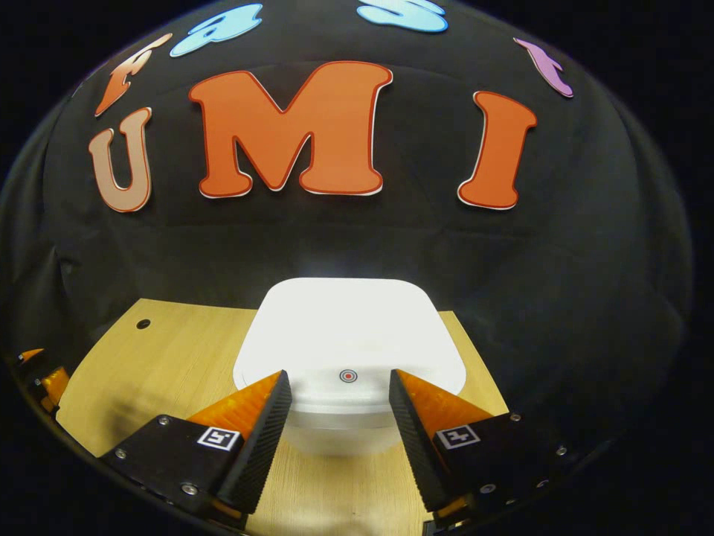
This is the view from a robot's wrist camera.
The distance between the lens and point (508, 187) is thirty-eight centimetres.
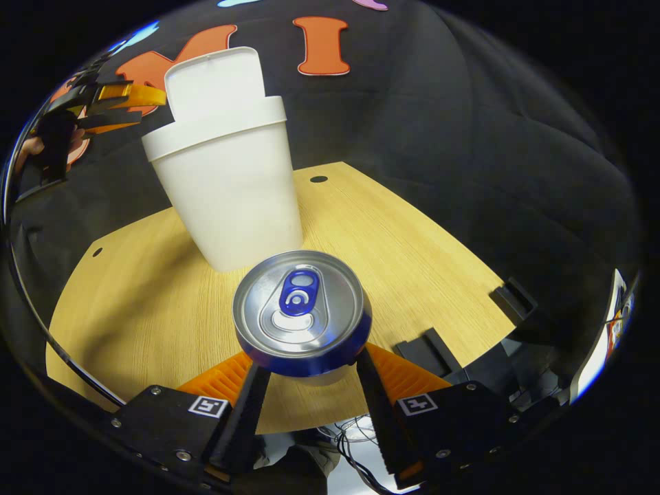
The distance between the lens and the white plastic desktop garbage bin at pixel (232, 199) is twenty-seven centimetres.
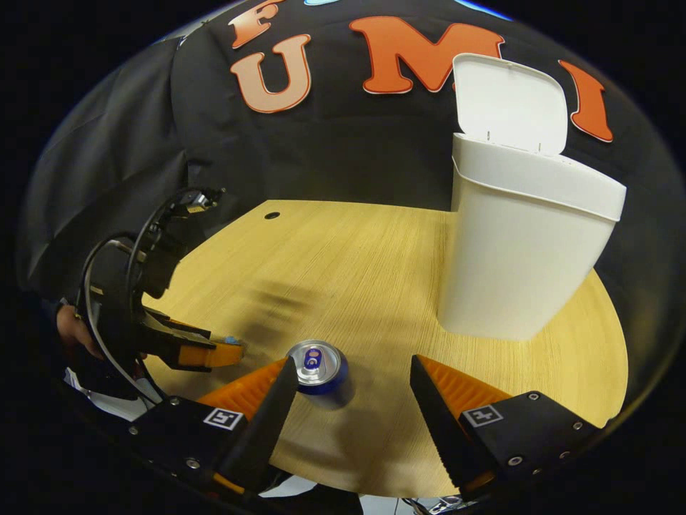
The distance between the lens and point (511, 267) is eighteen centimetres.
